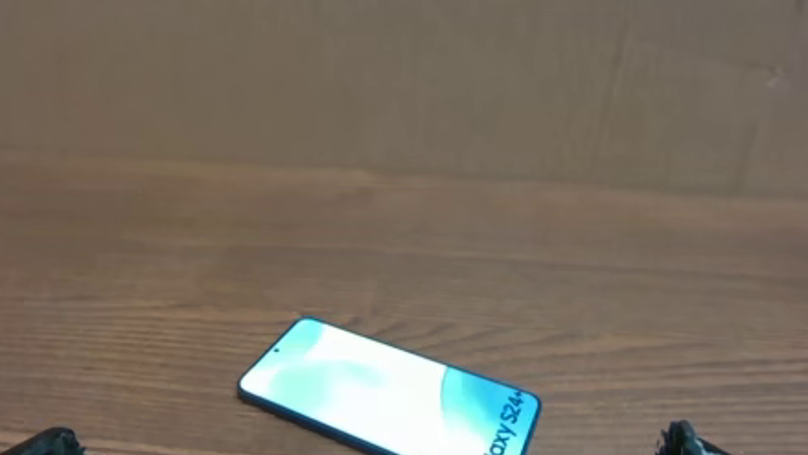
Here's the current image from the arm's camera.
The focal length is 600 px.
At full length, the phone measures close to 155 mm.
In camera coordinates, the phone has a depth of 317 mm.
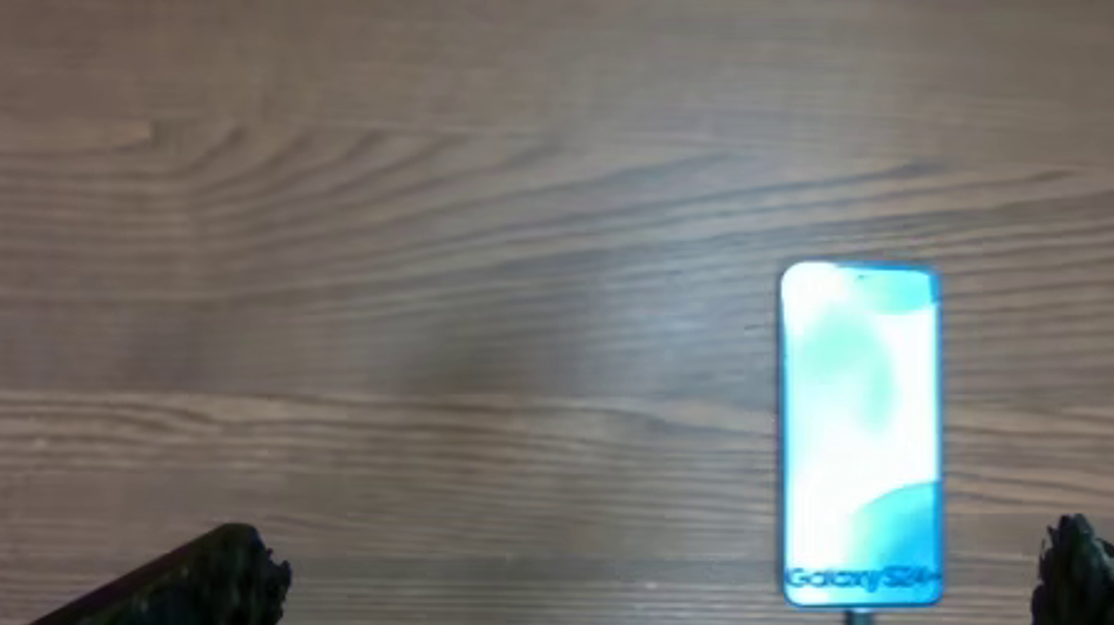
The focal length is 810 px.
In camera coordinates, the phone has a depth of 381 mm.
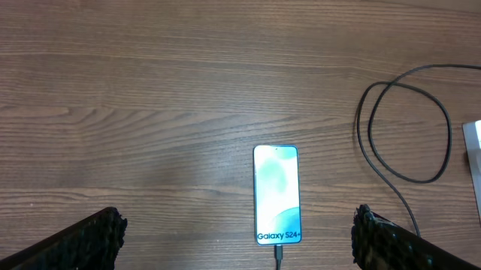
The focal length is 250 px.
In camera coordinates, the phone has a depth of 407 mm.
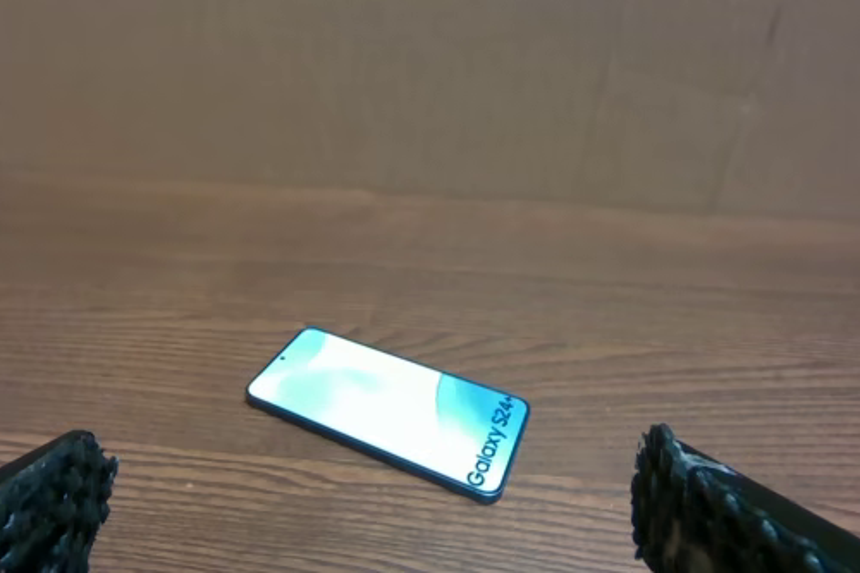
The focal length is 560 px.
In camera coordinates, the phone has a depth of 313 mm.
